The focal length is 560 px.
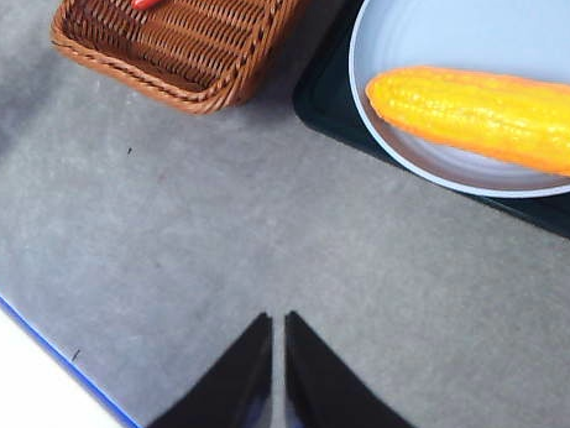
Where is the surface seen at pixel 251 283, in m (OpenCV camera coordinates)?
(-0.022, 0.046, 0.365)

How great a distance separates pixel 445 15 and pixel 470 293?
0.594 feet

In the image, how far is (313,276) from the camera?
0.350m

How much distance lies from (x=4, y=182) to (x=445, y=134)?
0.379 metres

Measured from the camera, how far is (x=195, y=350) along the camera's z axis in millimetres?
365

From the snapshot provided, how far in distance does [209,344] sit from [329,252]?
0.098 m

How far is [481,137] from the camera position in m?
0.297

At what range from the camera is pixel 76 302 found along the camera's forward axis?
1.358 feet

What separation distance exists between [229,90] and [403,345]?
18.3 centimetres

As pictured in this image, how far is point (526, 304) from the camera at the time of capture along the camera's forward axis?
0.301 meters

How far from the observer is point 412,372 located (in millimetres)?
311

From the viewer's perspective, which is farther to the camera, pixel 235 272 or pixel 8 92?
pixel 8 92

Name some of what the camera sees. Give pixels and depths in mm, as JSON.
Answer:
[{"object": "orange-yellow corn", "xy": [492, 119], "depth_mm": 290}, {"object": "brown wicker basket", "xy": [204, 36], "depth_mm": 431}]

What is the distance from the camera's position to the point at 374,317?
32.8cm

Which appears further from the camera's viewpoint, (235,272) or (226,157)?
(226,157)

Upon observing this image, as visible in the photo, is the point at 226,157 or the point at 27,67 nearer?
the point at 226,157

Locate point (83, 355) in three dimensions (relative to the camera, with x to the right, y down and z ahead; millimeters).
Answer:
(-142, 100, 396)

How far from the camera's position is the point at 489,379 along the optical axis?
0.972ft
